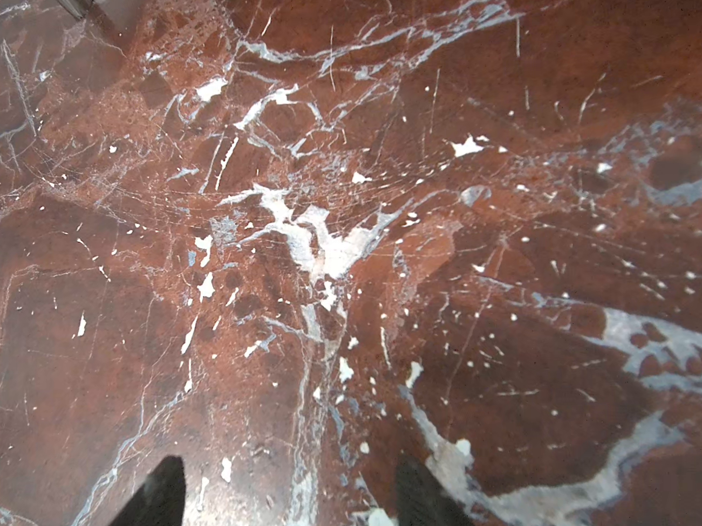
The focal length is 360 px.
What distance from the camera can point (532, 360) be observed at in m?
0.153

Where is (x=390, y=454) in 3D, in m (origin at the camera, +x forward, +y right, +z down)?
(0.149, 0.014, 0.071)

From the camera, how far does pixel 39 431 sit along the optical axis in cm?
17.4

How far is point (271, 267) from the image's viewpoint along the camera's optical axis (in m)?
0.180

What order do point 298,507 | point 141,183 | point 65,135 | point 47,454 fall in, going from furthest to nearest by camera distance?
point 65,135, point 141,183, point 47,454, point 298,507

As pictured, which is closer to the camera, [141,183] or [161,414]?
[161,414]

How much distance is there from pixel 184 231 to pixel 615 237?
197 mm

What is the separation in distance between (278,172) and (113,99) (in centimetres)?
15.3

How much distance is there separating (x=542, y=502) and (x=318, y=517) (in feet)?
0.263

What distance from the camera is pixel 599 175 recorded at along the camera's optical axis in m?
0.170

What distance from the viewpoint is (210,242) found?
0.625 feet

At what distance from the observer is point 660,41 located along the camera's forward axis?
182 millimetres

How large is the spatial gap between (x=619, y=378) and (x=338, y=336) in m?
0.101

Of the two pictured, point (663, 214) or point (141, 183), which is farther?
point (141, 183)

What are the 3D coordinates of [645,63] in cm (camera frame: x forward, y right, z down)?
(18.1, 12.1, -7.9)

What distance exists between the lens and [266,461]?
15.4 cm

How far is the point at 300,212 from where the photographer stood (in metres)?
0.187

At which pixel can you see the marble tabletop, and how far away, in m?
(286, 220), 0.187 m
